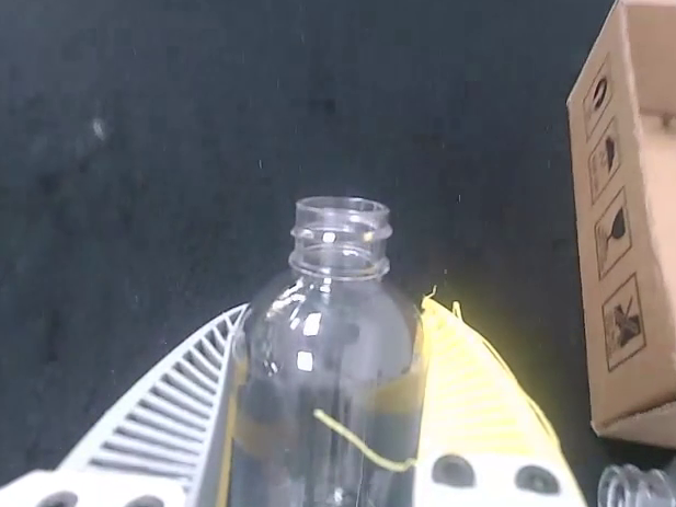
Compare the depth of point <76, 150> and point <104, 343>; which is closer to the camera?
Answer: point <104, 343>
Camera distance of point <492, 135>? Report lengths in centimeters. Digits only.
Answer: 24.6
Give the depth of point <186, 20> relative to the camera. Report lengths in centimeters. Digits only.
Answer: 30.0
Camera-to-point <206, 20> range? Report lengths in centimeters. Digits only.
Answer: 29.9
